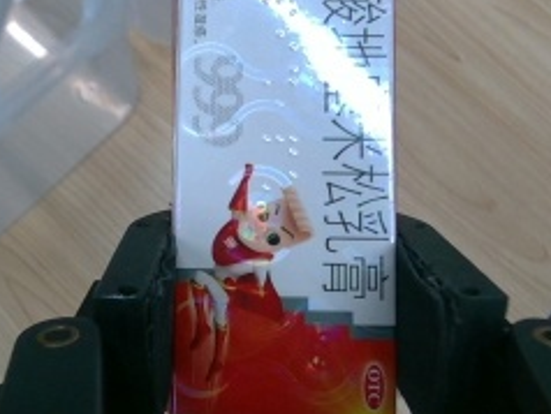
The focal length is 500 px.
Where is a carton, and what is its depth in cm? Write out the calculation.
Location: (285, 172)
Edge pixels: (175, 182), (392, 185)
Apparent size = sqrt((392 - 175)**2 + (185 - 182)**2) = 217 px
Actual size ~ 4.1 cm
Distance from the camera = focal length * actual size / apparent size = 500 * 4.1 / 217 = 9.4 cm
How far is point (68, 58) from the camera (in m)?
0.30
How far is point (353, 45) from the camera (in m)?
0.10
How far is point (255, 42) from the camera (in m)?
0.10
